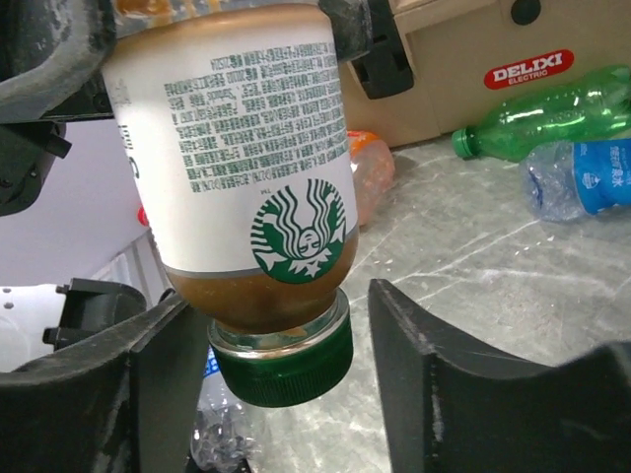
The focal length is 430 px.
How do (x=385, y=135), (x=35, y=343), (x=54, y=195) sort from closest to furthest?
(x=35, y=343) → (x=385, y=135) → (x=54, y=195)

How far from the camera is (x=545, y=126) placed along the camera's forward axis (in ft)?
1.29

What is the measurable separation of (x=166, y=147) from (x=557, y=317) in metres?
0.33

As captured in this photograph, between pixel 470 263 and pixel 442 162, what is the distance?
0.14 metres

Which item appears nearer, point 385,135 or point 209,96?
point 209,96

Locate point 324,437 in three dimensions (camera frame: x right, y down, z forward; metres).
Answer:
(0.007, 0.162, 0.346)

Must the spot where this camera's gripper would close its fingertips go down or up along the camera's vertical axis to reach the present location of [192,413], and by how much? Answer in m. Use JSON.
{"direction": "down", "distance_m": 0.032}

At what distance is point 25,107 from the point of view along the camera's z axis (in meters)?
0.10

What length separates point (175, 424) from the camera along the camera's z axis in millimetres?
104

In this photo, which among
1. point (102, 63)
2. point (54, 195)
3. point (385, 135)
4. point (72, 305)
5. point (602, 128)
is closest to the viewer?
point (102, 63)

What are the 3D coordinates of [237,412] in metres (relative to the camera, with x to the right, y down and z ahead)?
(-0.072, 0.160, 0.388)

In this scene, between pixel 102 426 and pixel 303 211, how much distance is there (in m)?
0.05

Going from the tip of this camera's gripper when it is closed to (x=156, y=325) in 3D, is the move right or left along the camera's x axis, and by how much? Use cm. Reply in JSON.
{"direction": "left", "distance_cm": 2.9}

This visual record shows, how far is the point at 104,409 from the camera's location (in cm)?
6.8

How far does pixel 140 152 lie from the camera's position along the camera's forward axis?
0.09 m

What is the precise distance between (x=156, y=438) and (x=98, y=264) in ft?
2.10

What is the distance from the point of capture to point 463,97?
0.45m

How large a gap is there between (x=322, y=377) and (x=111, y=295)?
0.30m

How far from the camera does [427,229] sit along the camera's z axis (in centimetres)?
43.4

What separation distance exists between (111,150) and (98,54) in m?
0.56

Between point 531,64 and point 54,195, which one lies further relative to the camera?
point 54,195

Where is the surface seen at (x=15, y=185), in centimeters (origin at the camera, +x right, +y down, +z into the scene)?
(-15.8, -2.7, 22.1)

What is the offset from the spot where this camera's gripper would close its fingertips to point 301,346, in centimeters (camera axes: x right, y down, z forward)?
(0.4, 1.0, -4.2)

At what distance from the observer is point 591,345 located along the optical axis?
305 millimetres

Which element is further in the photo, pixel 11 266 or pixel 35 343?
pixel 11 266

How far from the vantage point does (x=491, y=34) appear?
390mm

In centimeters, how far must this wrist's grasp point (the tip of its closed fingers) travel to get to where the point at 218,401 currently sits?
28.7
